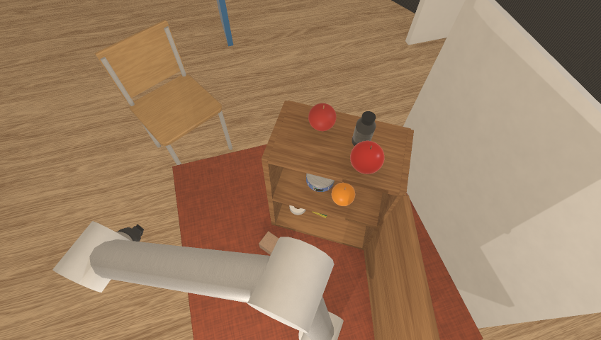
Question: In this picture, how far from the camera is the bottle @ 364,128? I need it in centimetres.
Answer: 69.5 cm

Question: What distance separates the spot at pixel 474,187 from the bottle @ 364,128? I need it in centimetres.
Answer: 67.6 cm

Question: I'm trying to figure out if the spot at pixel 111,163 or the spot at pixel 368,231 is closer to the camera. Which?
Answer: the spot at pixel 368,231

Question: Which is the more distant of the spot at pixel 474,187 and the spot at pixel 383,316?
Answer: the spot at pixel 474,187

Question: Need to know the nearer one: the spot at pixel 517,285 or the spot at pixel 300,250.
Answer: the spot at pixel 300,250

